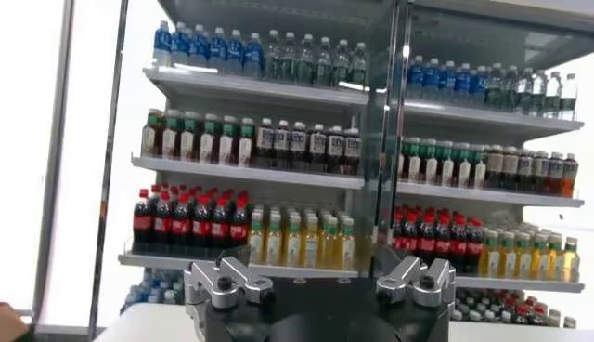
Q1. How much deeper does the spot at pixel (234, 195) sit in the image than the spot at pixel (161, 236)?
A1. 0.32 metres

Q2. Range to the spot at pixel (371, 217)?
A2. 1.13 metres

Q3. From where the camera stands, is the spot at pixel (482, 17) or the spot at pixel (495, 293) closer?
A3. the spot at pixel (482, 17)

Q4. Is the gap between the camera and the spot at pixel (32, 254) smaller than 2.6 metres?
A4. yep

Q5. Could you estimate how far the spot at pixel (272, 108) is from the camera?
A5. 1.43 metres

